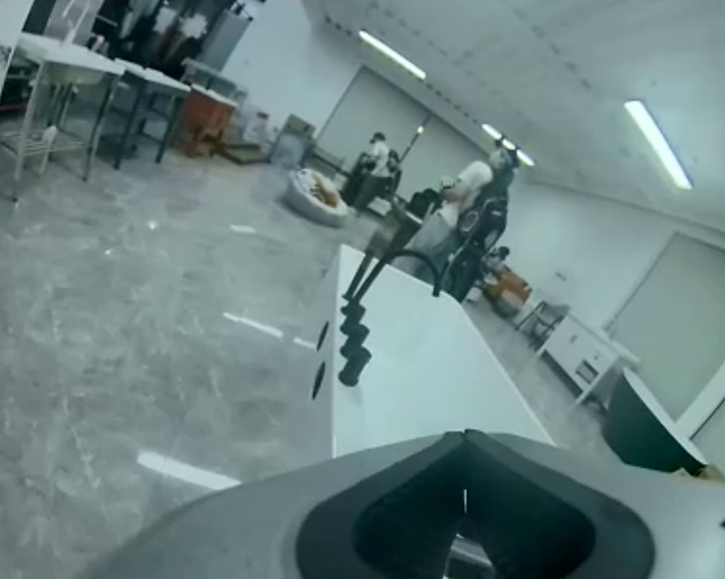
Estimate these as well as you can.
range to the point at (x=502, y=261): 487 cm
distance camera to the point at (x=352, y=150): 587 cm
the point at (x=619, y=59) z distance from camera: 140 cm
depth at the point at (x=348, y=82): 538 cm
